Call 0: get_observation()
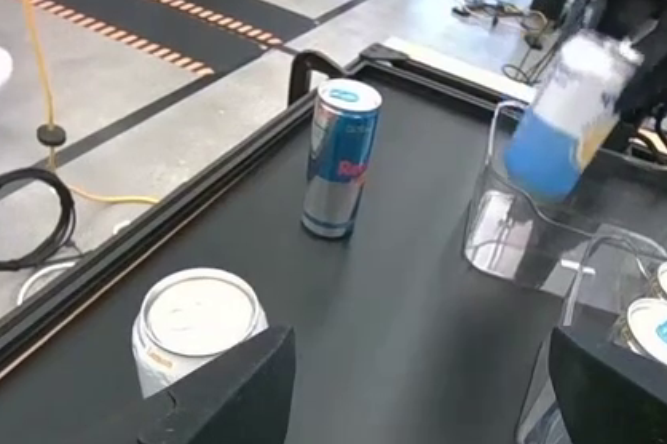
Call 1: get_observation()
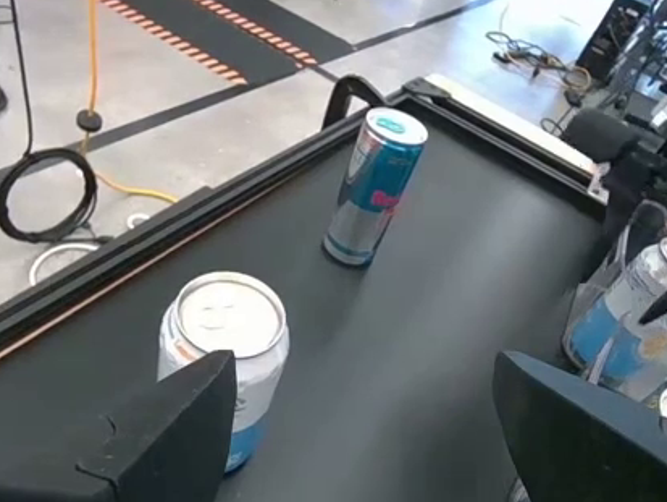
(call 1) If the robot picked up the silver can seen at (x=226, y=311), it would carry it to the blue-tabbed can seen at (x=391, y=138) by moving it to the right in the frame.
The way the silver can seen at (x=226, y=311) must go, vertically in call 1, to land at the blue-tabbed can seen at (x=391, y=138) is up.
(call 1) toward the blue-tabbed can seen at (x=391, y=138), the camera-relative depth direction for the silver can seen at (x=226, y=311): farther
